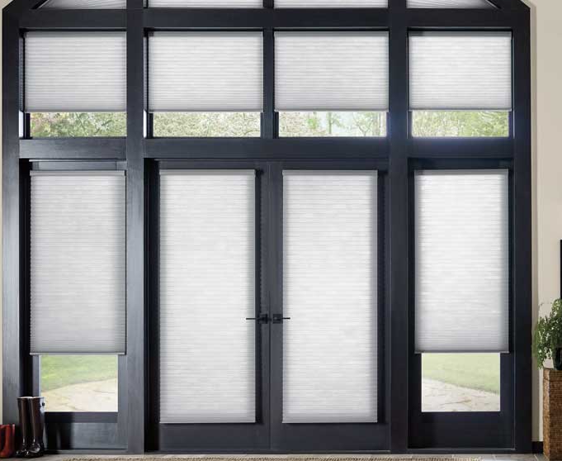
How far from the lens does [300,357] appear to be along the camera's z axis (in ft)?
20.8

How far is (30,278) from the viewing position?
21.0 ft

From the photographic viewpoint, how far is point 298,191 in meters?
6.38

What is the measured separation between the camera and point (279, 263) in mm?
6360

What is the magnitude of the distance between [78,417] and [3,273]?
1.23 meters

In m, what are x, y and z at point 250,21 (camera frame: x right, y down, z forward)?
(-0.23, -1.58, 6.33)

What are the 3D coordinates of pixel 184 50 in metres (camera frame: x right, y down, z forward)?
(-0.74, -1.37, 6.41)

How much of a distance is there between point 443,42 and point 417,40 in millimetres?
201

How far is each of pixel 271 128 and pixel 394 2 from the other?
4.33 feet

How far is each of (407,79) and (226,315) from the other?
2230 mm

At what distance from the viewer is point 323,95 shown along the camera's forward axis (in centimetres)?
638

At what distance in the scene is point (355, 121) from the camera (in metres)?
6.47

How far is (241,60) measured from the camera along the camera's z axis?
21.0ft

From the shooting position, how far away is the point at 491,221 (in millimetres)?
6343

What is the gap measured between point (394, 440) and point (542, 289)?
156 centimetres

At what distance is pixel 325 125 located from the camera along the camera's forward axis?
6.46 meters

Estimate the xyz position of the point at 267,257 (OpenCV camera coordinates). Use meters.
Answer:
(-0.10, 0.20, 6.37)

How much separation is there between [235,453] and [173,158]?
2.25 meters
